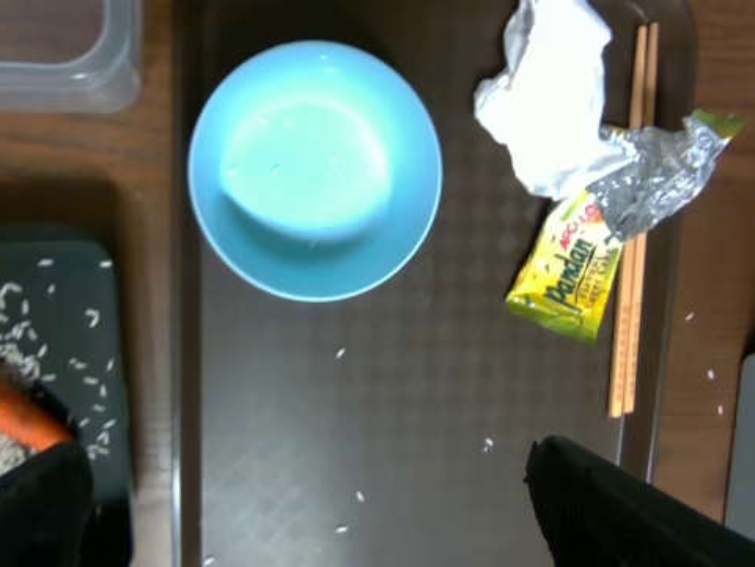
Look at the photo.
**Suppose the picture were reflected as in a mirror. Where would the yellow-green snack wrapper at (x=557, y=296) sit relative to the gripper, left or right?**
left

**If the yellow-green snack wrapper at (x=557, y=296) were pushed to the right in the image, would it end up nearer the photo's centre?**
no

